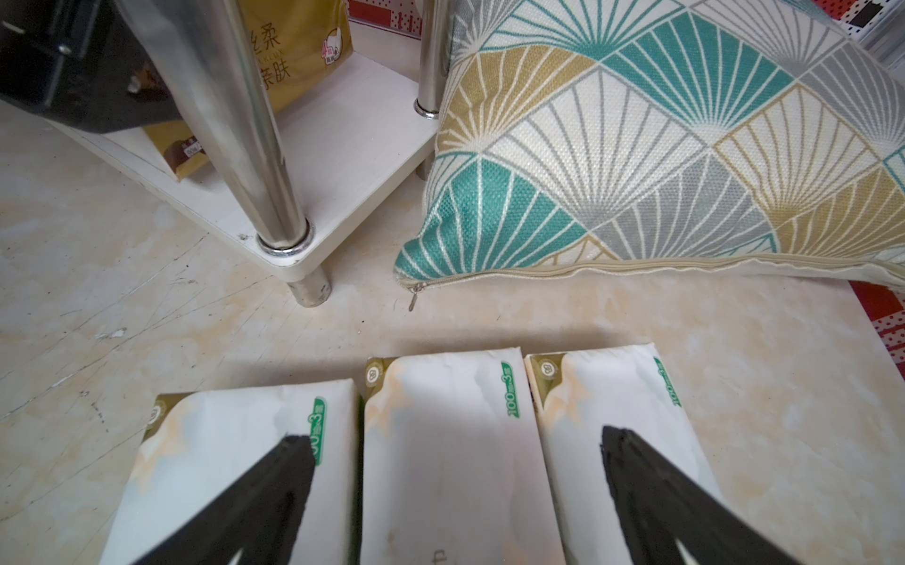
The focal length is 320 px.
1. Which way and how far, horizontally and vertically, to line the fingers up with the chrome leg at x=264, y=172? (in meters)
Left: 0.087 m / up: 0.064 m.
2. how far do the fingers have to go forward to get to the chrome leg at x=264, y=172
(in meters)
0.083 m.
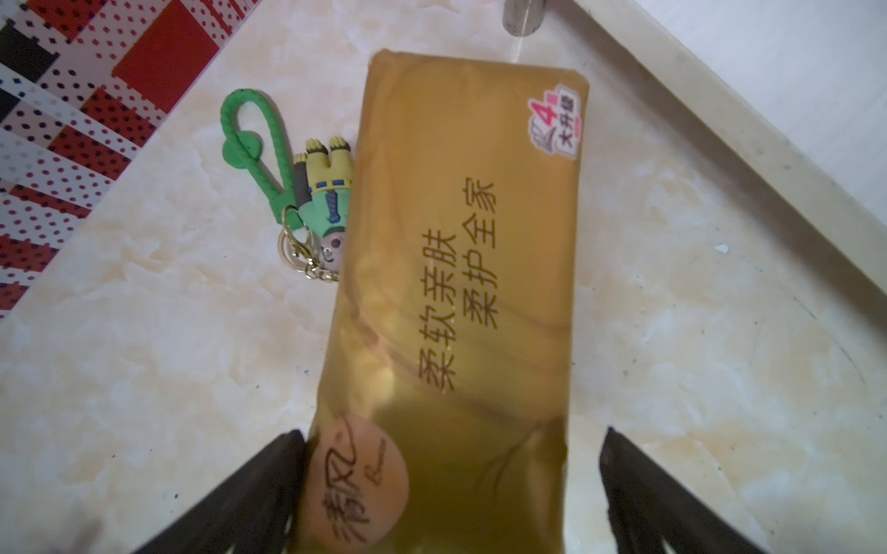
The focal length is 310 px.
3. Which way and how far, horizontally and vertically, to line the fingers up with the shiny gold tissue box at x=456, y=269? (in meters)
Right: 0.003 m / up: 0.049 m.
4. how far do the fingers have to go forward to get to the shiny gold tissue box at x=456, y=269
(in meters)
0.017 m.
